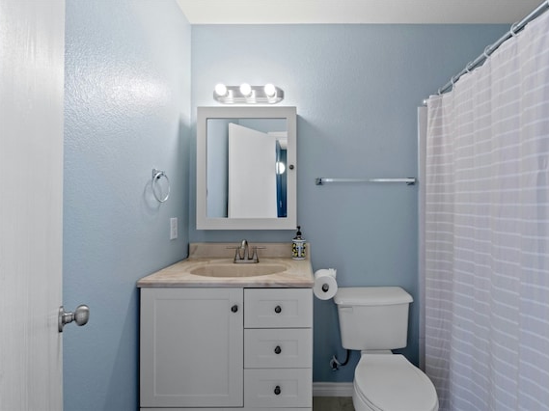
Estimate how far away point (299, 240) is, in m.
2.11
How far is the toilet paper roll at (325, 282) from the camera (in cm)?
182.1
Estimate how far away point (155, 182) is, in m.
1.71
